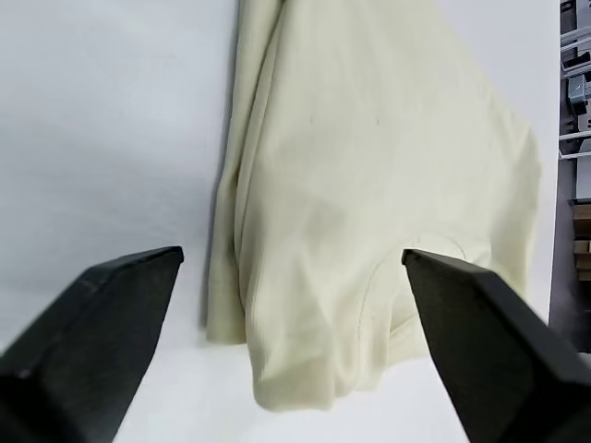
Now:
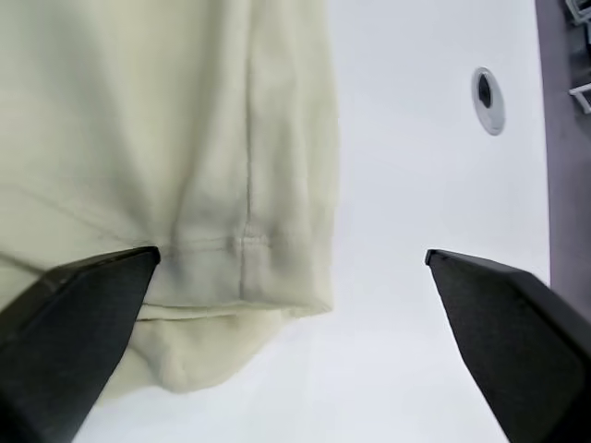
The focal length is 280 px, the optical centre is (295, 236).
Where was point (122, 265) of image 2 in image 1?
on the gripper
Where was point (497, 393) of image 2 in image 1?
on the gripper
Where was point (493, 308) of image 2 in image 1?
on the gripper
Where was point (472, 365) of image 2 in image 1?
on the gripper
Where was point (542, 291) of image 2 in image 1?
on the gripper
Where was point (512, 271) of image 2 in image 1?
on the gripper
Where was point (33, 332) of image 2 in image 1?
on the gripper
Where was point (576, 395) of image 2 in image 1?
on the gripper
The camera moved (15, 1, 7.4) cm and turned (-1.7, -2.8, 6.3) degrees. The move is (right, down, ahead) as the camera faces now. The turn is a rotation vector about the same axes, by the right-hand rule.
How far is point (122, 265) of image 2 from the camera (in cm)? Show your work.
Same point in image 1: it moves with the camera, so can't triangulate
Depth ≈ 7.8 cm
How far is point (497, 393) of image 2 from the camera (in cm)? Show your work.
Same point in image 1: it moves with the camera, so can't triangulate
Depth ≈ 6.6 cm
